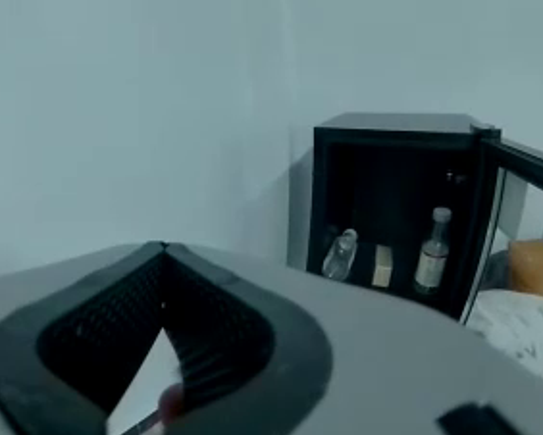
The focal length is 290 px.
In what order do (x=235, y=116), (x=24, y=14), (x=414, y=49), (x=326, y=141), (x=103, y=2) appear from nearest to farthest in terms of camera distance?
(x=24, y=14), (x=103, y=2), (x=326, y=141), (x=414, y=49), (x=235, y=116)

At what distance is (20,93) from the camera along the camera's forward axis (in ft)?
1.131

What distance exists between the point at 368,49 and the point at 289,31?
0.266 m

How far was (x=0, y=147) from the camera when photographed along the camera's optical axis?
349 millimetres

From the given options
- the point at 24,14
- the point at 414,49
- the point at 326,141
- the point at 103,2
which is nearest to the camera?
the point at 24,14

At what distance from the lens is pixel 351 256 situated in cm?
84.9

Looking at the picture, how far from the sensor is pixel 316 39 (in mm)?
862

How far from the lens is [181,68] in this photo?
67.9 cm

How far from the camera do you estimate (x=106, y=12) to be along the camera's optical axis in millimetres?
435

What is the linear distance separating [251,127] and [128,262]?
39.31 inches

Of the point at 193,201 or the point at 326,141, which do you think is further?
the point at 193,201

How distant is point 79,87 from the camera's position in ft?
1.459

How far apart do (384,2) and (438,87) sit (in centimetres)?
29.6

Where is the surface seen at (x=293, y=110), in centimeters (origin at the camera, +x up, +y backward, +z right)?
(35.8, -99.0, 9.0)

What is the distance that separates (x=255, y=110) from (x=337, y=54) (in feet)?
1.119

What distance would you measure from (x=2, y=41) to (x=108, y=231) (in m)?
0.473

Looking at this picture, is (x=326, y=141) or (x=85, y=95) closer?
(x=85, y=95)

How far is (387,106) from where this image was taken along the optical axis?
886mm

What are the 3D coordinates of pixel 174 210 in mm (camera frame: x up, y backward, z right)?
(10, -798, -264)

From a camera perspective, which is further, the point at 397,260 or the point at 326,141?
the point at 397,260

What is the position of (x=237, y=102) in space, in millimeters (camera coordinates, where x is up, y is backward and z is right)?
(383, -944, -101)

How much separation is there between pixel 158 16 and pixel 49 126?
1.314ft

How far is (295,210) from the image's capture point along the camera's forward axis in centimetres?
116.5
